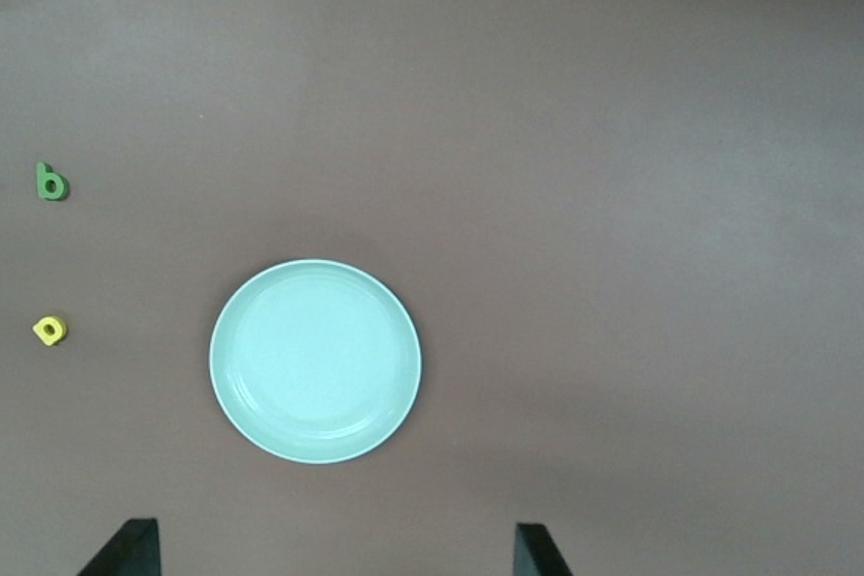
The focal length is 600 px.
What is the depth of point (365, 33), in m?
0.528
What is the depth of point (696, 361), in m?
0.586
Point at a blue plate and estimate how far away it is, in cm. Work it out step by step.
Position in the image: (313, 352)
Endpoints: (210, 361), (421, 361)
Span in the image = 421 − 210 = 211 px
Real span ≈ 19.9 cm
Distance from the camera = focal length × real span ÷ span in the image = 600 × 19.9 ÷ 211 = 56.6 cm
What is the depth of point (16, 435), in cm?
61.0
